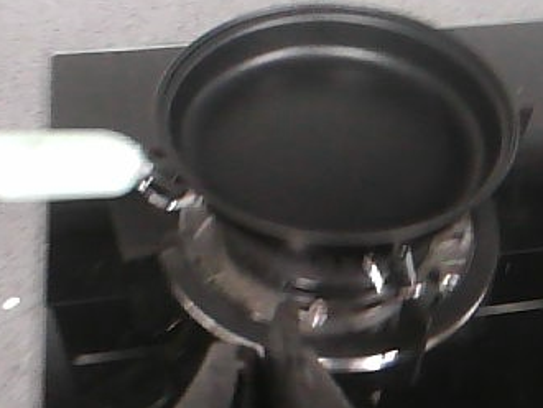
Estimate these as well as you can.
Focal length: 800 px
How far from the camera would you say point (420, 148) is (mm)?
395mm.
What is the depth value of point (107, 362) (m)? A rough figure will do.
0.38m.
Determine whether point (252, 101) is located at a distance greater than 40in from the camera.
No.
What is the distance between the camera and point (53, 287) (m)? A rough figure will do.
0.41m.
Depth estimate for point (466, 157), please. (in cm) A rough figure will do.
38cm.
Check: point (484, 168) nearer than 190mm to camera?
No.
